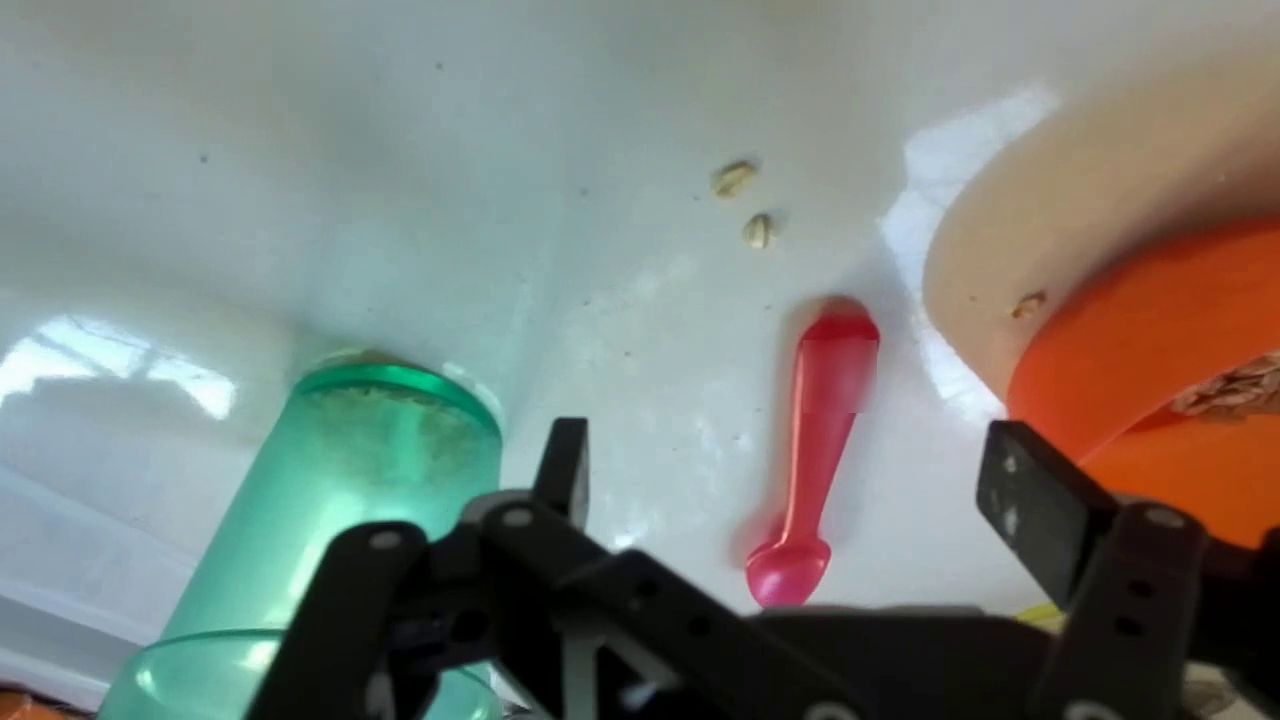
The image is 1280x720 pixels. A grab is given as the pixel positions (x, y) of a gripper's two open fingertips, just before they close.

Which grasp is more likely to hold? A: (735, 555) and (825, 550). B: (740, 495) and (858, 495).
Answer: B

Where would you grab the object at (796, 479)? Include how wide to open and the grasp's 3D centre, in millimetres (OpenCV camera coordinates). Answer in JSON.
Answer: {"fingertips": [[752, 474], [855, 473]], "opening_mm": 35, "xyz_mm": [54, 38, 247]}

